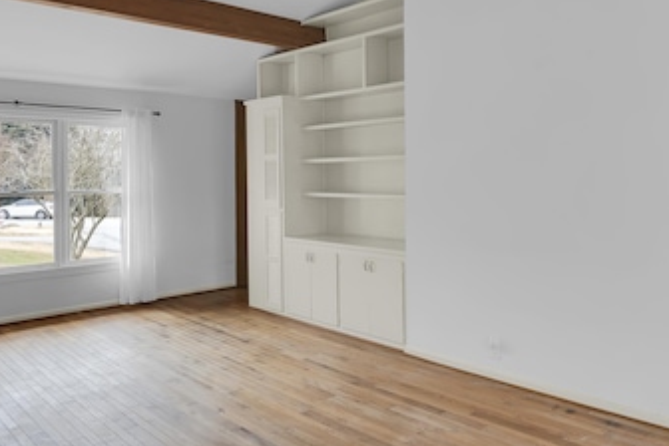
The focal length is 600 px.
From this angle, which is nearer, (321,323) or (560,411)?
(560,411)

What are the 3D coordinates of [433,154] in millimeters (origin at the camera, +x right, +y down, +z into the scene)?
(743, -520, 4374)

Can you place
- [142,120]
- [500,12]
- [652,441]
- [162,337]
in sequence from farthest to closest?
[142,120]
[162,337]
[500,12]
[652,441]

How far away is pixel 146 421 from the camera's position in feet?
11.8

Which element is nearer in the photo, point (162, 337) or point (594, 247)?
point (594, 247)

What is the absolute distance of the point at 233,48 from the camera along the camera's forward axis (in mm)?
6139

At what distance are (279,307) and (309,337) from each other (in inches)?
34.1

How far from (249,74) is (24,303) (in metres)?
3.29

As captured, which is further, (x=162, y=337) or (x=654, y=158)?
(x=162, y=337)

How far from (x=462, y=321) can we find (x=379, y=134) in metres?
2.04

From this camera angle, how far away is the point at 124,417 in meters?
3.69

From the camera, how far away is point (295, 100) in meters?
5.80

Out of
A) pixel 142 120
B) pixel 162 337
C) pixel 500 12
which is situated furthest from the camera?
pixel 142 120

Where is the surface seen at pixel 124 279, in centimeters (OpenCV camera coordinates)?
(-223, 58, 666)

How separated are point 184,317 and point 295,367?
79.7 inches

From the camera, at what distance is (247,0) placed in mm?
5281

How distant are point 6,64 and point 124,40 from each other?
3.54 feet

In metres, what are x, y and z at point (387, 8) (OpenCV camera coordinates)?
(0.49, -1.98, 5.32)

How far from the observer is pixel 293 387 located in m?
4.08

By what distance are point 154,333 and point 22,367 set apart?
1105 mm

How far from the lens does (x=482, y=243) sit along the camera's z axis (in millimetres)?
4085

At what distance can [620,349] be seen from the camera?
135 inches

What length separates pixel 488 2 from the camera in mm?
3910
